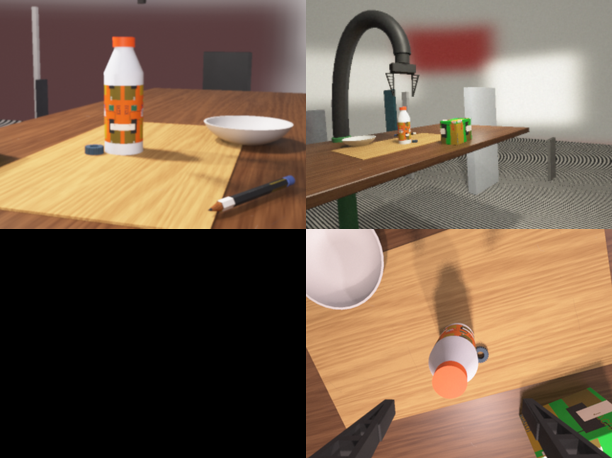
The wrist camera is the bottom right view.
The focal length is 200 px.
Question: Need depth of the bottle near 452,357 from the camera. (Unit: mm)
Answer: 191 mm

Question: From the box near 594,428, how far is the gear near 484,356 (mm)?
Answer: 171 mm

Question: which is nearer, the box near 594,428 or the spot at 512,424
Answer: The box near 594,428

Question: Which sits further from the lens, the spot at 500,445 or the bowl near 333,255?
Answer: The spot at 500,445

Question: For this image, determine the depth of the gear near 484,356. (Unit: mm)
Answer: 320 mm

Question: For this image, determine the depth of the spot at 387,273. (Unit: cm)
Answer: 30.3 cm

